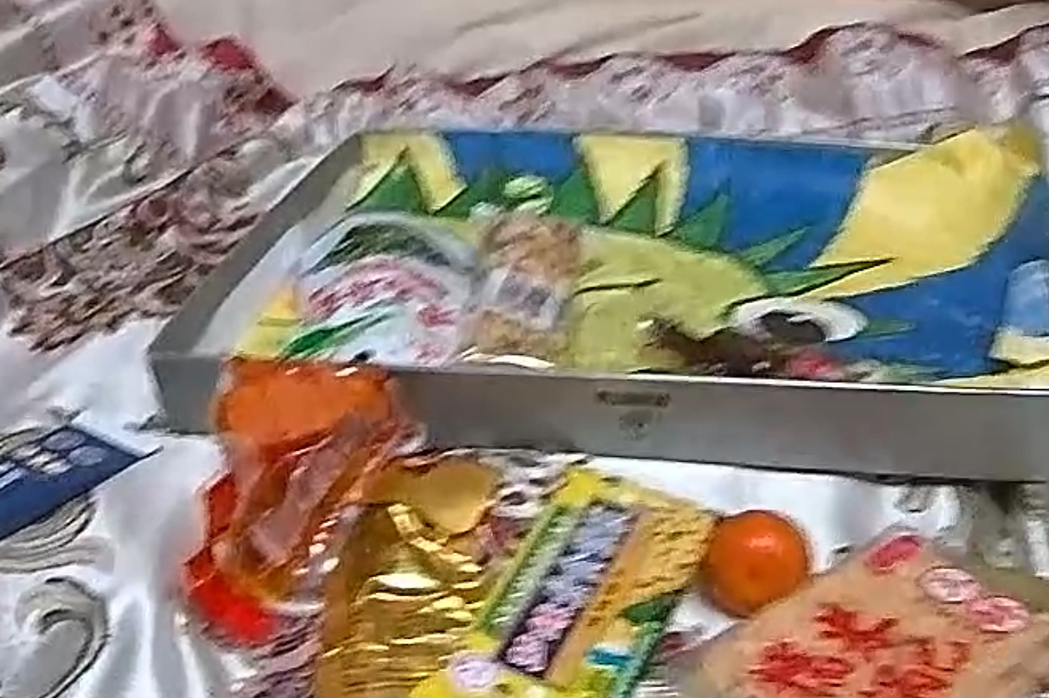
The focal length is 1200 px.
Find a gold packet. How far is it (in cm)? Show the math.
Pixel: (412, 568)
Opposite edges: (333, 572), (482, 602)
Size in the image = sqrt((482 - 333)^2 + (602 - 572)^2) = 152 px
Real size ≈ 4.8 cm
Depth = focal length * real size / size in the image = 1200 * 4.8 / 152 = 37.9 cm
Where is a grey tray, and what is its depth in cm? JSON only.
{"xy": [845, 431], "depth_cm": 38.1}
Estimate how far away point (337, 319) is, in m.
0.476
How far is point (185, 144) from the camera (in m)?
0.668
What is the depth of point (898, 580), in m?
0.336
